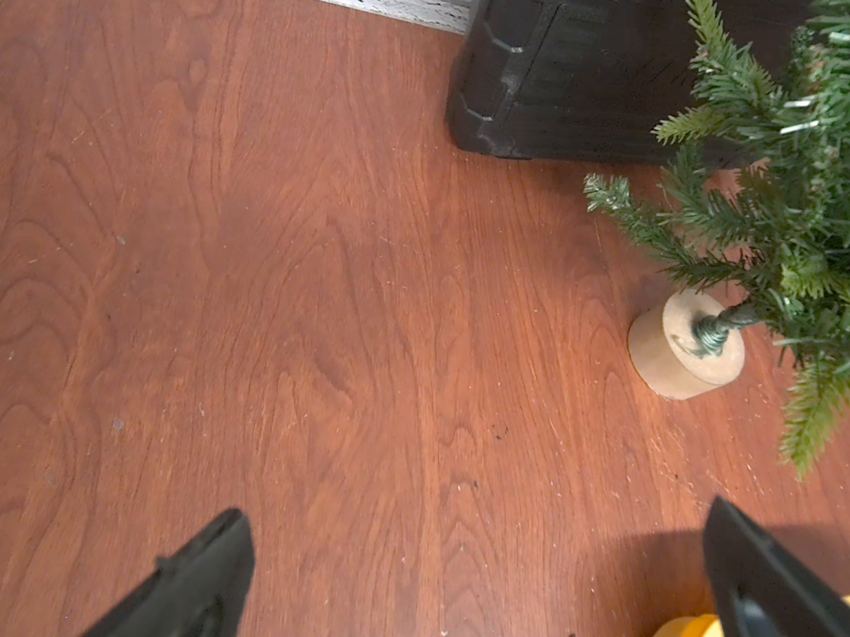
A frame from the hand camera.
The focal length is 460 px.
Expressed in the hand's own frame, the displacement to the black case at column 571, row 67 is 6.7 cm to the right, 5.0 cm up and 30.7 cm forward.
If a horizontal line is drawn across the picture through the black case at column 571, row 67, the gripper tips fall below it.
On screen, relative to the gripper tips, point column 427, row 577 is lower.
